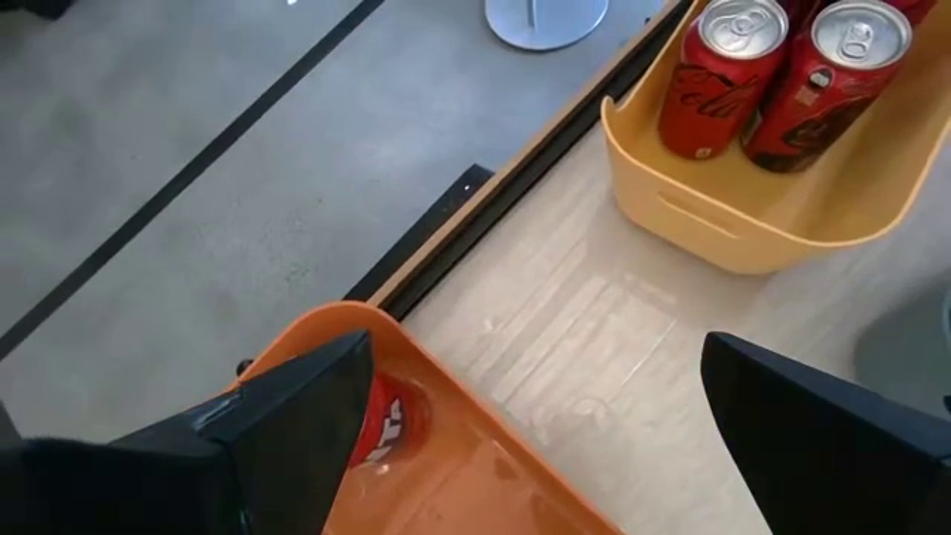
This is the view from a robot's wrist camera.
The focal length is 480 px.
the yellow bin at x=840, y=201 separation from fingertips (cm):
36.1
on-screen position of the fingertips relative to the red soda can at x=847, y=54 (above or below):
below
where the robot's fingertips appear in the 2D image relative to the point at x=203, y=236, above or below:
below
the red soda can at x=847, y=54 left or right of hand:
right
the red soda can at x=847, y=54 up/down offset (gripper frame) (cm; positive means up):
8.2
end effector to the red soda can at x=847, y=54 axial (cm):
22.6
